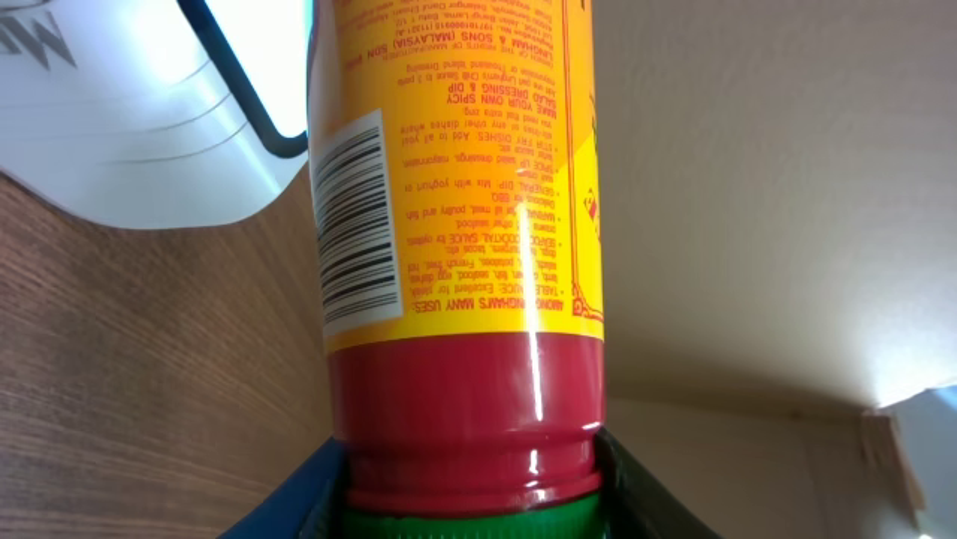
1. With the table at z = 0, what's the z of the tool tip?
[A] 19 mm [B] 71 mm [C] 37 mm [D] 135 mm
[D]
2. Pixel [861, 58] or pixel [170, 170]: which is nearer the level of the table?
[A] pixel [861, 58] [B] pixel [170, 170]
[B]
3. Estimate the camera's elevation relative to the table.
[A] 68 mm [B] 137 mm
[B]
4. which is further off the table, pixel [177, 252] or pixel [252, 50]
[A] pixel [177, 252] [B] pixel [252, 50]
[B]
